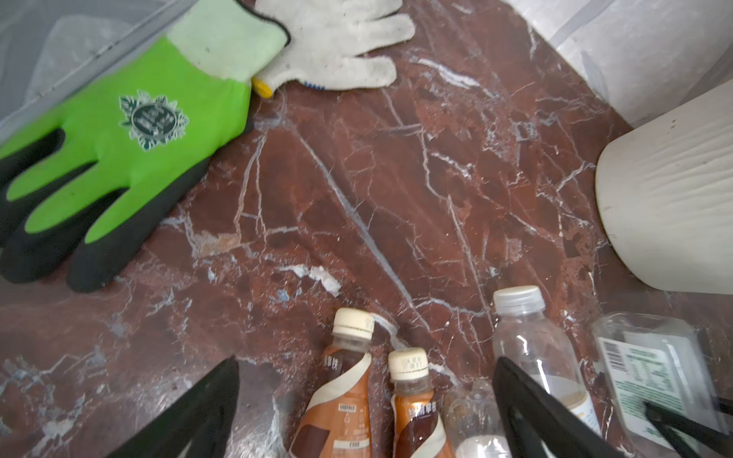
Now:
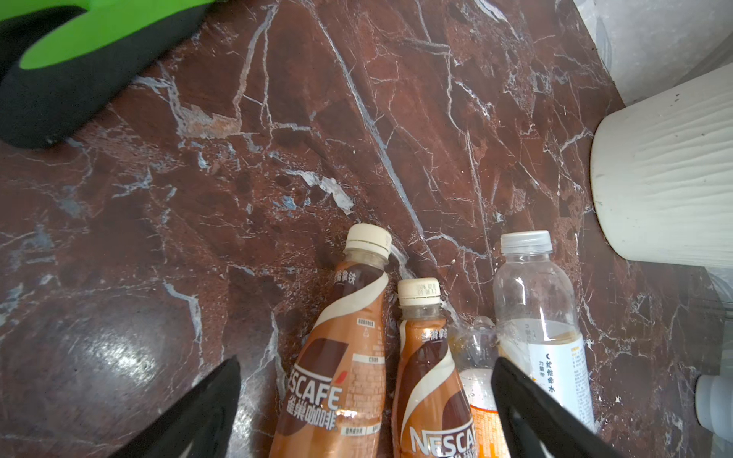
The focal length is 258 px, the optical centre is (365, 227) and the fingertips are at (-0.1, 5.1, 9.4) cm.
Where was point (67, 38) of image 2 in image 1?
[115, 212]
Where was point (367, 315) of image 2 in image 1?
[349, 400]
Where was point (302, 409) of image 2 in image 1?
out of view
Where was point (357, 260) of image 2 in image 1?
[340, 346]
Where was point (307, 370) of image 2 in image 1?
[296, 456]
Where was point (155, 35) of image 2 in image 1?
[173, 189]
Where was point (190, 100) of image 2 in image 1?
[201, 228]
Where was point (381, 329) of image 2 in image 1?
[364, 411]
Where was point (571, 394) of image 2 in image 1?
out of view
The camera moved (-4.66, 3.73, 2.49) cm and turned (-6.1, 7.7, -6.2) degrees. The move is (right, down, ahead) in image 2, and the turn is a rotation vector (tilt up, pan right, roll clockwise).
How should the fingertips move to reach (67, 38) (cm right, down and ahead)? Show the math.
Match in image 1: (115, 212)
Lens distortion: small, but non-square pixels can throw off triangulation
Depth ~ 12.0 cm
Right of the camera ~ -13.9 cm
Down from the camera ~ -8.3 cm
From the fingertips = (right, down, depth) - fingertips = (-13.9, -8.3, 12.0) - (-0.1, 5.1, 9.4) = (-13.8, -13.4, 2.6) cm
If I closed now, would that point be between the fingertips? no
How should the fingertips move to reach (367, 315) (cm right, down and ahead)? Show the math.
Match in image 1: (349, 400)
Lens distortion: small
With the camera's turn undone = (349, 400) rotated by (6.1, -7.7, 6.2) degrees = (299, 362)
Shift in x = 299 - 367 = -68 px
Pixels from centre = 299 - 365 = -66 px
Depth = (focal length * move right - pixels from centre * move ahead) / shift = (258 * (-4.66) - (-66) * 2.49) / (-68) = (-1202.28 - (-164.34)) / (-68) = -1037.94 / (-68) = 15.3 cm
Right of the camera ~ 0.2 cm
Down from the camera ~ 4.9 cm
From the fingertips = (right, down, depth) - fingertips = (0.2, 4.9, 15.3) - (-0.1, 5.1, 9.4) = (0.3, -0.2, 5.9) cm
If I closed now, would that point be between the fingertips? no
